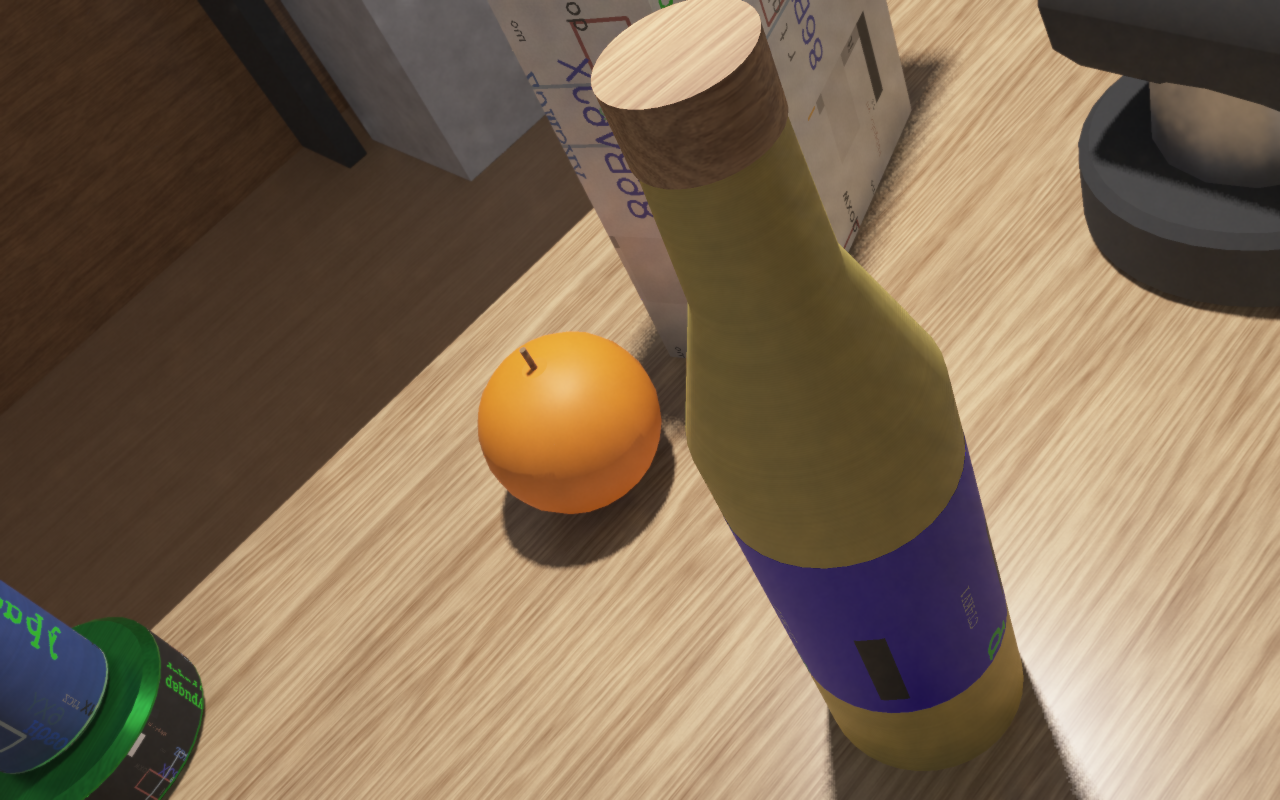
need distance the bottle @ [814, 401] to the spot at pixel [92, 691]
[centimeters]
Approx. 32 cm
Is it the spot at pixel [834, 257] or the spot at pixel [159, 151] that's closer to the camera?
The spot at pixel [834, 257]
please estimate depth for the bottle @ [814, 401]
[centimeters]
Approx. 22 cm
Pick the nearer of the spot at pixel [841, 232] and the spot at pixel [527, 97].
The spot at pixel [841, 232]
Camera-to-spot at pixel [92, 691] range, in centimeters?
Approx. 41 cm
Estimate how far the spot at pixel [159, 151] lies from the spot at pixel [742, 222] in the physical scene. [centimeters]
Approx. 268 cm
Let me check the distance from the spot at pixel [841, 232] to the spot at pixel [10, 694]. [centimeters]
Approx. 35 cm
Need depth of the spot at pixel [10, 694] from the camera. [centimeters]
Approx. 38 cm
